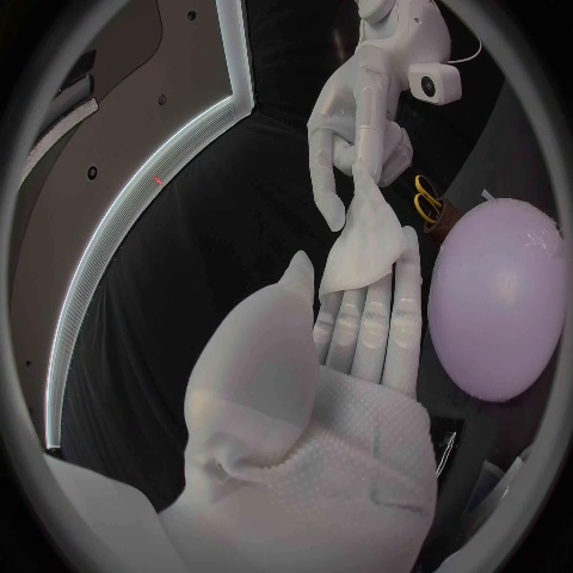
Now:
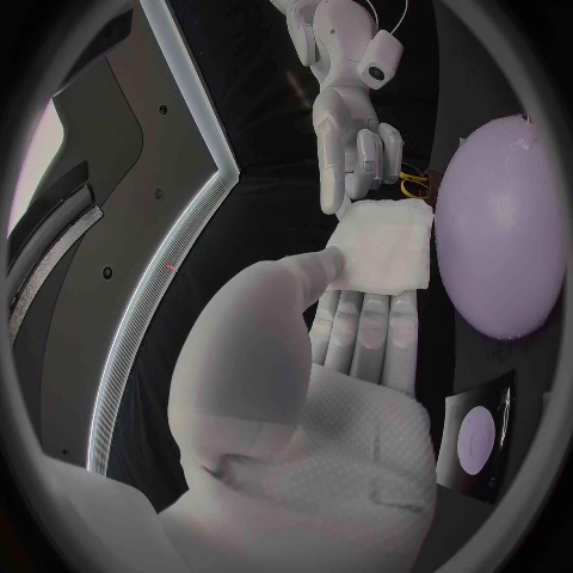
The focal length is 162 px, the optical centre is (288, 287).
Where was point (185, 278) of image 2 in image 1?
[171, 197]
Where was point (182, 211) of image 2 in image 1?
[183, 126]
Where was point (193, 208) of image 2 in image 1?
[196, 126]
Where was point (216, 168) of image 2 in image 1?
[230, 93]
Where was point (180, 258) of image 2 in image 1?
[171, 174]
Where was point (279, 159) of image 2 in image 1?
[299, 109]
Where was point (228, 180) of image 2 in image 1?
[240, 110]
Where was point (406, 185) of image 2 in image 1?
[420, 199]
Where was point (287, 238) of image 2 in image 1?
[285, 191]
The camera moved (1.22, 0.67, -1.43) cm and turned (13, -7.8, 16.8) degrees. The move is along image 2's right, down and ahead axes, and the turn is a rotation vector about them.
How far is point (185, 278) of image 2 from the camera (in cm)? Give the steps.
Same point in image 1: (171, 197)
Lens distortion: too large to triangulate
Depth: about 106.4 cm
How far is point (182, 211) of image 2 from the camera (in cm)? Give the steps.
Same point in image 1: (183, 126)
Lens distortion: too large to triangulate
Depth: about 109.8 cm
